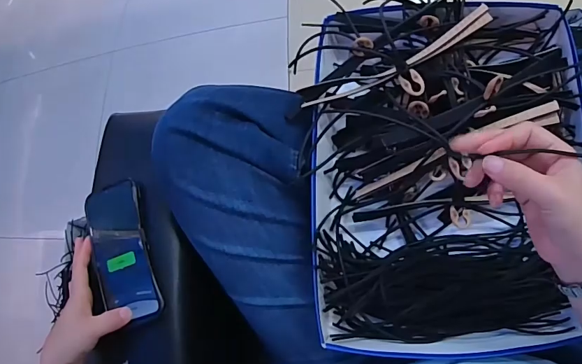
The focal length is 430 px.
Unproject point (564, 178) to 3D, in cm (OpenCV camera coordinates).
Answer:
(18.7, 0.3, 25.5)

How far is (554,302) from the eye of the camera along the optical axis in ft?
1.249

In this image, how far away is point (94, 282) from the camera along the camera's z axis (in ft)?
1.476

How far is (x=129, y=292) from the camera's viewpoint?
0.443 meters

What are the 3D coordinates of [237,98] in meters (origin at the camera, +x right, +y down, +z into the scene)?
(-0.056, -0.082, 0.427)

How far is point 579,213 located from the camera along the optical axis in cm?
24.8

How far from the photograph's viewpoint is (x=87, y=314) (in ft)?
1.335

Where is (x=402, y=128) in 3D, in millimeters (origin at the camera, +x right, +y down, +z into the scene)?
(101, -48, 380)

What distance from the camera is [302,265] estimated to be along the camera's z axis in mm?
425

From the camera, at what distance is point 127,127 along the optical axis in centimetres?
53.7

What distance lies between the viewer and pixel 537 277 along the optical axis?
386 millimetres

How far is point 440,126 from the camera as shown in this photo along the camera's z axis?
38.0 cm
